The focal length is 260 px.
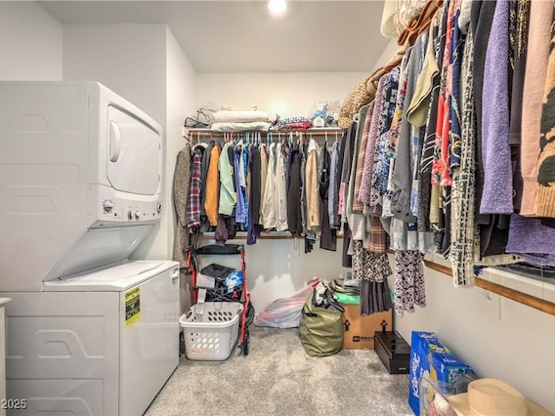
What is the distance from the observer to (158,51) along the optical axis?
2.08 metres

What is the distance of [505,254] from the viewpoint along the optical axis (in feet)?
2.08

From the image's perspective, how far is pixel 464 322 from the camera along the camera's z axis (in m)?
1.34

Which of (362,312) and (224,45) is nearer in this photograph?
(362,312)

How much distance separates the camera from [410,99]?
2.78 ft

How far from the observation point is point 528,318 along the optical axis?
0.99 meters

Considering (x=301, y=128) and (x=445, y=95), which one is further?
(x=301, y=128)

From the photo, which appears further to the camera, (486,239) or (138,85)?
(138,85)

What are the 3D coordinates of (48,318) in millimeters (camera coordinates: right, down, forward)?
(-1118, 541, 1291)

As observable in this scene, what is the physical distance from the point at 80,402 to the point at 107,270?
0.64 m

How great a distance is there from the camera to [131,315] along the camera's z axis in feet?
4.47

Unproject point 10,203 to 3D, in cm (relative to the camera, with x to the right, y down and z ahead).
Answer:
(-132, -2, 131)

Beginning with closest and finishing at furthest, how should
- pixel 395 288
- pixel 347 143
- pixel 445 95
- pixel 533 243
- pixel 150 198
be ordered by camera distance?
pixel 533 243 < pixel 445 95 < pixel 395 288 < pixel 347 143 < pixel 150 198

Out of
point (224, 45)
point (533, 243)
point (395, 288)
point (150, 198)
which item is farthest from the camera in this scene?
point (224, 45)

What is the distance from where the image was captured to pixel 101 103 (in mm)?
1309

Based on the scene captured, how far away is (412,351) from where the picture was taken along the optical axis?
1531 mm

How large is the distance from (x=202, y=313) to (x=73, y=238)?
48.9 inches

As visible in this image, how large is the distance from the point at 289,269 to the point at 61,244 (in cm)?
192

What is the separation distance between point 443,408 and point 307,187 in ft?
5.17

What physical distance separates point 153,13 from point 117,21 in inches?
14.3

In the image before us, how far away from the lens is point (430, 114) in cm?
71

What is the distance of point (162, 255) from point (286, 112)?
1872 millimetres

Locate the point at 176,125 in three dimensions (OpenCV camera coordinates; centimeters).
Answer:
(-88, -72, 228)
